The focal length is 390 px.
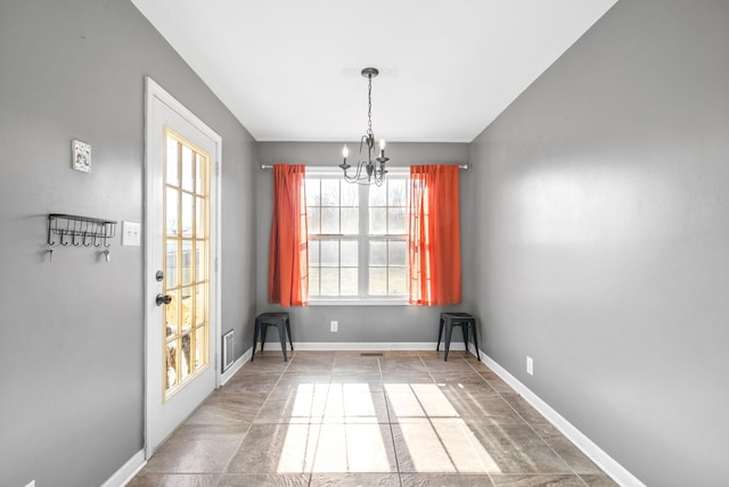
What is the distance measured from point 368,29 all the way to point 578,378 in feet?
8.38

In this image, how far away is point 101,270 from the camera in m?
1.85

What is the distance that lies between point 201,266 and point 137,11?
1.79m

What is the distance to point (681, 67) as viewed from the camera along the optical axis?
1.69 meters

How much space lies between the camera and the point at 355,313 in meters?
4.71

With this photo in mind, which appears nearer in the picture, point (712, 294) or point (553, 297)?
point (712, 294)

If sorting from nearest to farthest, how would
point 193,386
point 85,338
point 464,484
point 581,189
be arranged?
point 85,338, point 464,484, point 581,189, point 193,386

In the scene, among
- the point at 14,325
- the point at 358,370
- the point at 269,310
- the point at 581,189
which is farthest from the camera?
the point at 269,310

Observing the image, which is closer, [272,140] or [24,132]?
[24,132]

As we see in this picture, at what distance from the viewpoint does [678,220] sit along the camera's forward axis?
1712 mm

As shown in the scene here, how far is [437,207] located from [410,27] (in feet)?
8.30

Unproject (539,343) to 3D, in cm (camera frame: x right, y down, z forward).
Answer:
(135, 77, 299)

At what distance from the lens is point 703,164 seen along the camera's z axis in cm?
160

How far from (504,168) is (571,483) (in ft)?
8.63

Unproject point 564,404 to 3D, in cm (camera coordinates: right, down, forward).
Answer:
(135, 109, 262)

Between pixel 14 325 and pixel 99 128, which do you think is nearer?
pixel 14 325

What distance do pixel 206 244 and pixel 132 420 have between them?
1484 millimetres

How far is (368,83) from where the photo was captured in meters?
3.12

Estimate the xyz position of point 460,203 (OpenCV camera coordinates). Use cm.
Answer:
(119, -50, 477)

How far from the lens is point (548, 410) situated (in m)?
2.81

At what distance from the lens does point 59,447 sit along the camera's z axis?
1591 mm

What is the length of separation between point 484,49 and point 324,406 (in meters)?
2.87

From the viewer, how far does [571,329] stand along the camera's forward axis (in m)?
2.54
